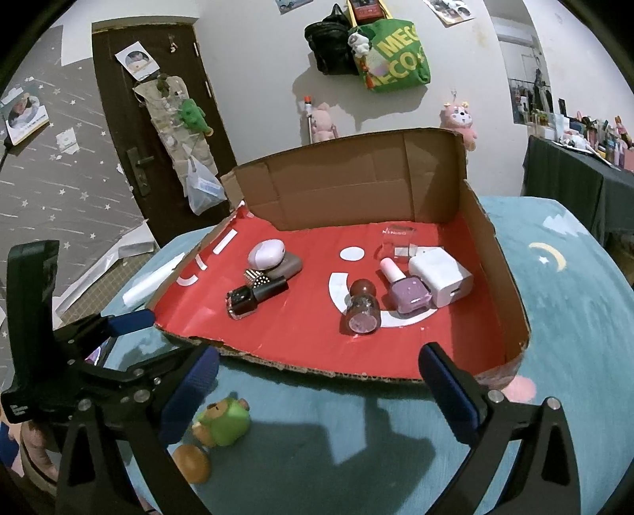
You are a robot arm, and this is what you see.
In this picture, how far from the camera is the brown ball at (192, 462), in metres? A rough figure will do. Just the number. 0.12
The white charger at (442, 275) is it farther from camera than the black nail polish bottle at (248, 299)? No
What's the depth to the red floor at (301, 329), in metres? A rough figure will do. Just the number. 0.23
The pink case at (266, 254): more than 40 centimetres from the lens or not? No
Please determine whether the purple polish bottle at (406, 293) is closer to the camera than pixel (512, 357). No
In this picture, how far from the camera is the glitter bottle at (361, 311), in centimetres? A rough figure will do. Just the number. 20
